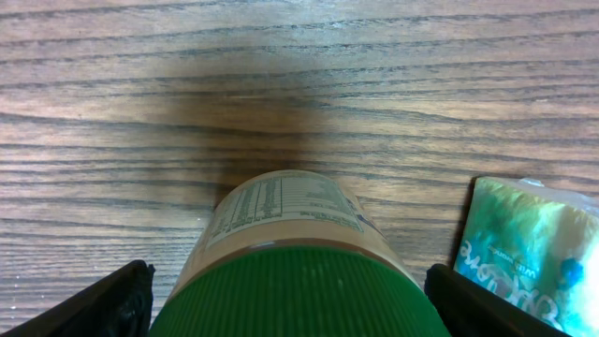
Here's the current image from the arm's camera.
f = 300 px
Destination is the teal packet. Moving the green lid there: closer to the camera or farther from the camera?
farther
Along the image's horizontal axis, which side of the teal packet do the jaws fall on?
left
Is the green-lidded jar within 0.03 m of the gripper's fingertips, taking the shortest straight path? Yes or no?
No.
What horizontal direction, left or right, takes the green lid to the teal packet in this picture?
right
